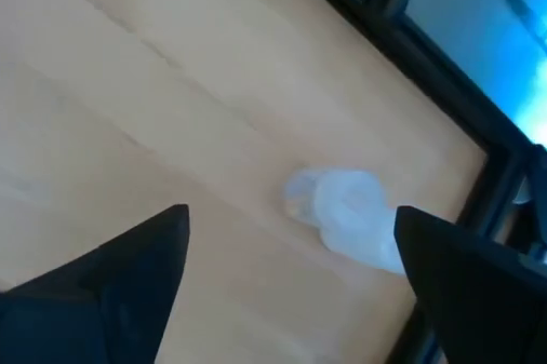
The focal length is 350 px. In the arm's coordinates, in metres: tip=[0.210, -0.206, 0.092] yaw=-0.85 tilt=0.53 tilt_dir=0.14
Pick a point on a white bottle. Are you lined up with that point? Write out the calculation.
White bottle: at (334, 196)
Spot straight below the gripper: (221, 214)
Error right in the image ≈ 0.048 m
Error up in the image ≈ 0.010 m
Image right, in the arm's axes = (cos(yaw), sin(yaw)) = (cos(-0.85), sin(-0.85)) = (0.660, -0.751)
Image up, in the arm's axes = (-sin(yaw), cos(yaw)) = (0.751, 0.660)
Move = error right · image right + error up · image up = 0.048 · (0.660, -0.751) + 0.010 · (0.751, 0.660) = (0.039, -0.029) m
Target = tip + move = (0.210, -0.206) + (0.039, -0.029) = (0.249, -0.235) m
Length of the move = √(0.039² + (-0.029)²) = 0.049 m
Lined up (within 0.02 m)? 0.049 ≥ 0.02, so no
